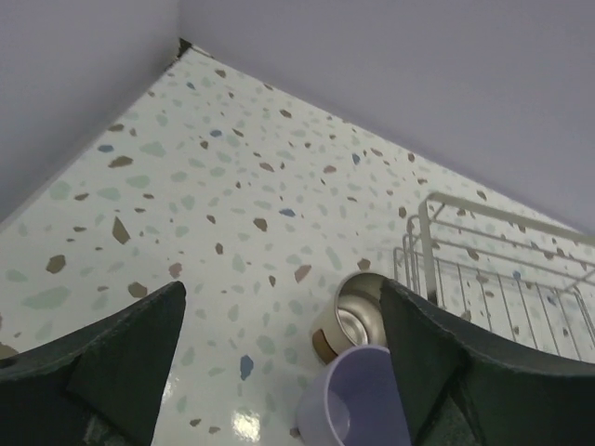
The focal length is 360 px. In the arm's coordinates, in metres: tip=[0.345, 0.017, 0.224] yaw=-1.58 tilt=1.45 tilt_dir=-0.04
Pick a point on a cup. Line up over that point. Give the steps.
Cup: pixel (350, 406)
Where the gripper would land: (221, 387)
Error right in the picture: about 0.117 m
Error up in the picture: about -0.011 m
Picture right, in the arm's axes = (cos(yaw), sin(yaw)) = (cos(-1.58), sin(-1.58)) = (-0.009, -1.000)
Picture up, in the arm's axes = (-sin(yaw), cos(yaw)) = (1.000, -0.009)
Move = error right * picture right + error up * picture up = 0.117 * (-0.009, -1.000) + (-0.011) * (1.000, -0.009) = (-0.012, -0.117) m
New position = tip + move = (0.345, 0.017) + (-0.012, -0.117) = (0.333, -0.100) m
Length of the move = sqrt((-0.012)^2 + (-0.117)^2) = 0.118 m
Lined up before moving (within 0.02 m)? 0.118 >= 0.02, so no
